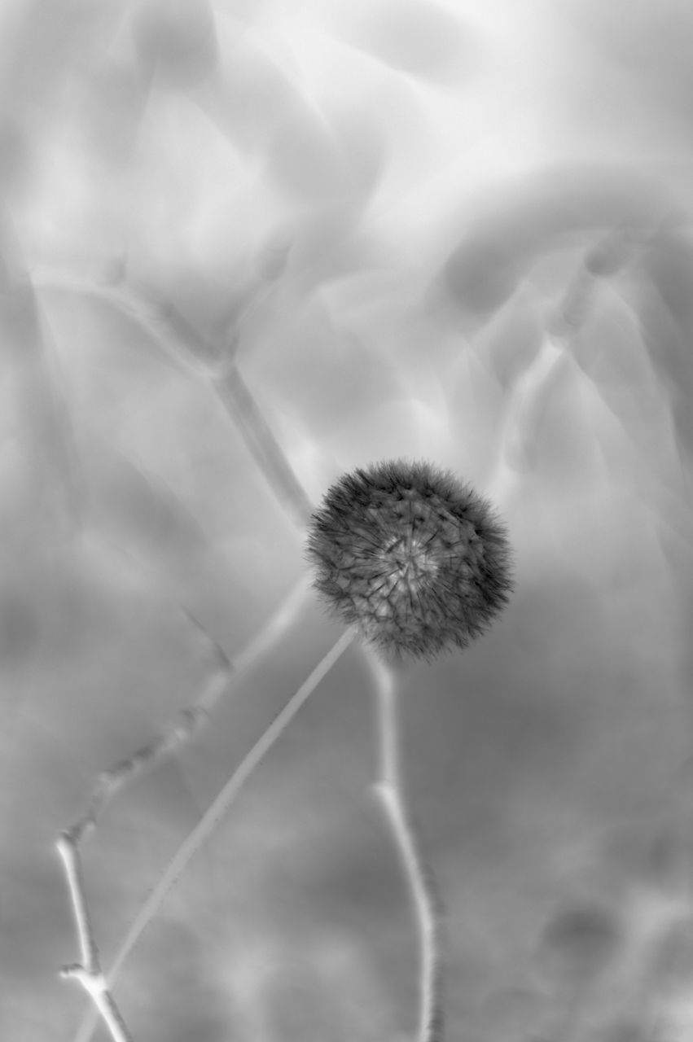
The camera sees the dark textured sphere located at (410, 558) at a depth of 17.4cm.
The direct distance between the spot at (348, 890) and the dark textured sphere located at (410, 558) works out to 4.8cm.
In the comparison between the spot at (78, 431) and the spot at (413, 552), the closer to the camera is the spot at (413, 552).
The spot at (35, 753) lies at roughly 19.5cm from the camera.
